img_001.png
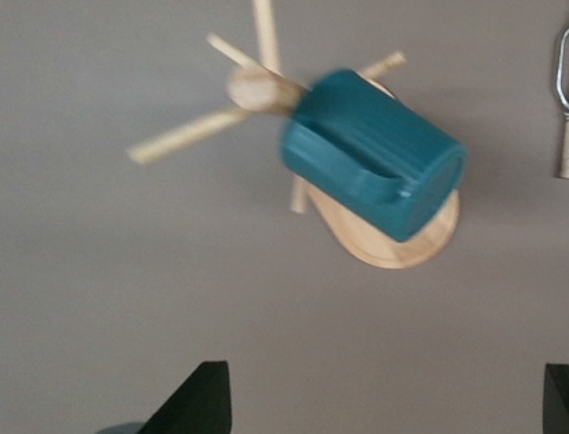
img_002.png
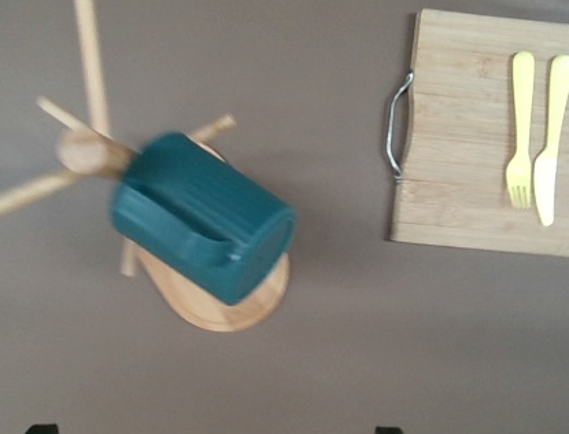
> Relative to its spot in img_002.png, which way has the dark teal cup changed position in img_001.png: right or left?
Right.
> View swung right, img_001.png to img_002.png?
Yes.
